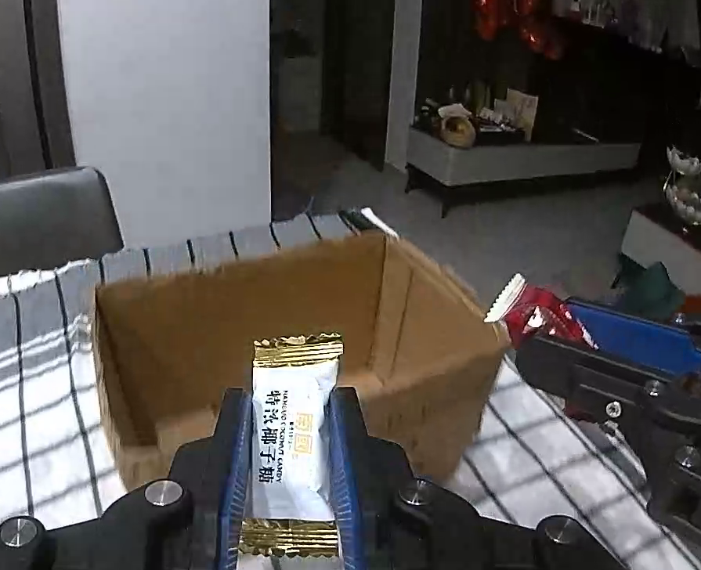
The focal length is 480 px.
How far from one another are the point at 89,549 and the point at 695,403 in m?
0.14

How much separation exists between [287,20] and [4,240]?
10.656 ft

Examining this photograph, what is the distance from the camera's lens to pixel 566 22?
2.44 metres

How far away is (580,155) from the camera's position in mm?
2758

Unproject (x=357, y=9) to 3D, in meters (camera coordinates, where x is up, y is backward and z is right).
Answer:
(1.794, -2.779, 0.093)

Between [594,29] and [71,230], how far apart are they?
3248mm

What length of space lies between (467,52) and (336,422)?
2.71 m

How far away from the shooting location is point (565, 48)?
99.25 inches

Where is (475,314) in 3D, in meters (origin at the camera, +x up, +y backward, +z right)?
(-0.019, -0.308, 0.082)

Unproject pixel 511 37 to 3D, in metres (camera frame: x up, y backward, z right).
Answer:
(1.395, -2.398, 0.959)

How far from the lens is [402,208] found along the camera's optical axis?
2.53 m

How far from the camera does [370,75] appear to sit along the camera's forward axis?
9.360ft

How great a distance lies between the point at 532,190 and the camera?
9.542ft

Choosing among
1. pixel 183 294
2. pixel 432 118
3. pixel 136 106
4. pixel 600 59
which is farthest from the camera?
pixel 600 59

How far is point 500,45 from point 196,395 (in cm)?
269.3

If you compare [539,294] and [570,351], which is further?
[539,294]

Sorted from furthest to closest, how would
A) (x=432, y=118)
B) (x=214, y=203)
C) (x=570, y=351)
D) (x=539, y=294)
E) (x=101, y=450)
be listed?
(x=432, y=118), (x=214, y=203), (x=101, y=450), (x=539, y=294), (x=570, y=351)

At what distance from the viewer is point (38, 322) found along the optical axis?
47.3 cm

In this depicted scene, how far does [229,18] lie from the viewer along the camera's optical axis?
1.17 meters

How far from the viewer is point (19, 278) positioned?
536 millimetres

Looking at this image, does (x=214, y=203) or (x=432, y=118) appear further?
(x=432, y=118)

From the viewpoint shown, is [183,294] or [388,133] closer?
[183,294]

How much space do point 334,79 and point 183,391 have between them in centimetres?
328.5
